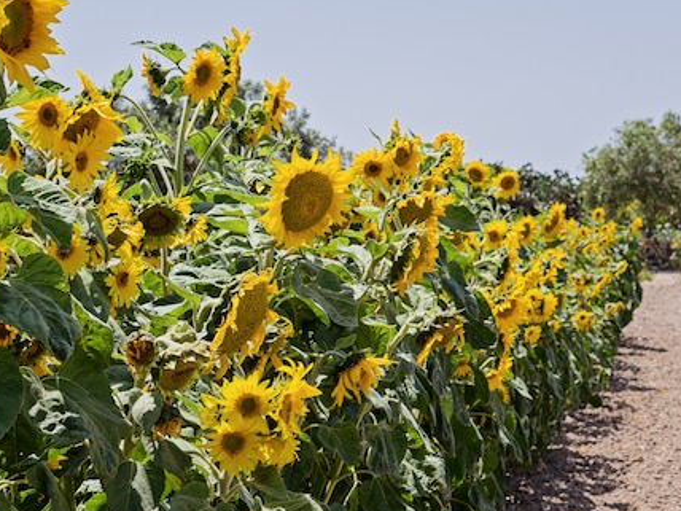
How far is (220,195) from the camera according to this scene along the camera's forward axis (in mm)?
2840

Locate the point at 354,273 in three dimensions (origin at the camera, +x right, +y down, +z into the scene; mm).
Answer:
(33, 43, 2810)

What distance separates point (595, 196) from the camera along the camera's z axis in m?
28.2

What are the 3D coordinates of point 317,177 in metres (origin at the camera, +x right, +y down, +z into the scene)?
(-0.04, -0.15, 2.13)

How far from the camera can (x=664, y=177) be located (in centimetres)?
2775

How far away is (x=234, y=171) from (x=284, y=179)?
112 cm

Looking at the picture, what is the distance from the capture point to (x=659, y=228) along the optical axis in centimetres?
2736

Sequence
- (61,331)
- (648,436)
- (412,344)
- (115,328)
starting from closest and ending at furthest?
(61,331) < (115,328) < (412,344) < (648,436)

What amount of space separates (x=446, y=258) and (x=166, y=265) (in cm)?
91

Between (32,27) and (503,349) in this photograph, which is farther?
(503,349)

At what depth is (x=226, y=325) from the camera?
6.09 ft

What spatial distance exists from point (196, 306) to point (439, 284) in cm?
105

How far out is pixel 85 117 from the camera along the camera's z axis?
1923 millimetres

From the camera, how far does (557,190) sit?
28528 millimetres

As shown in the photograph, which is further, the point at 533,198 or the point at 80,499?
the point at 533,198

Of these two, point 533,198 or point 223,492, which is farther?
point 533,198

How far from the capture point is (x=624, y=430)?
6978 mm

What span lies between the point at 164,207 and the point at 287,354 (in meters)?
0.38

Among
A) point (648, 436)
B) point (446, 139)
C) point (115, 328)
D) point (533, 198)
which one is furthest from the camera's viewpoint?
point (533, 198)

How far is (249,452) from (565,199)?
88.9ft

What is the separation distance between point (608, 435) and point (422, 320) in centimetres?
451

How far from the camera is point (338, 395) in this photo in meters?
2.32

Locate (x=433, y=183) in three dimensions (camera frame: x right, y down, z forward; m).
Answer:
(0.28, -0.22, 3.42)
